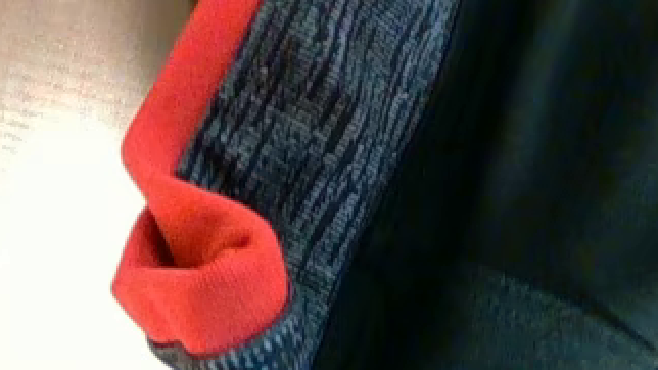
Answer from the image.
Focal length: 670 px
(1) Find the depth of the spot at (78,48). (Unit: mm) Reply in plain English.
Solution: The spot at (78,48) is at a depth of 159 millimetres.
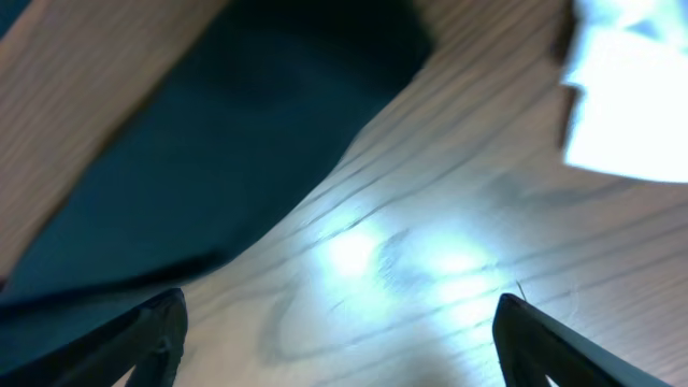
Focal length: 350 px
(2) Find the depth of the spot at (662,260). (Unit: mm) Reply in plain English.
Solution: The spot at (662,260) is at a depth of 179 millimetres.
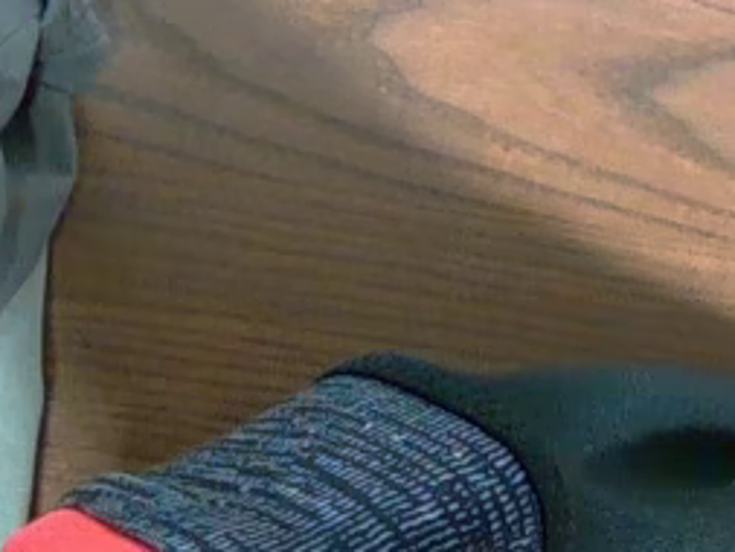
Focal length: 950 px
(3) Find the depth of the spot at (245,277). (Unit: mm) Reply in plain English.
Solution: The spot at (245,277) is at a depth of 315 millimetres.
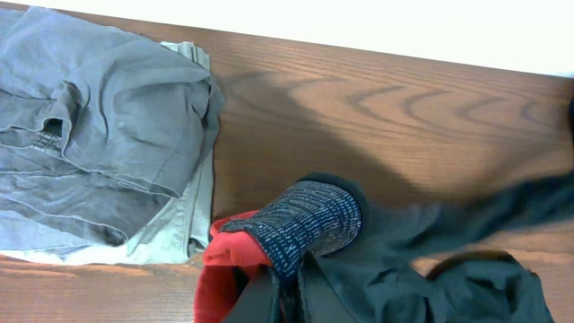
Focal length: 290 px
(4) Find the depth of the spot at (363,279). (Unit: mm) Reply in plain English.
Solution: The spot at (363,279) is at a depth of 366 millimetres.
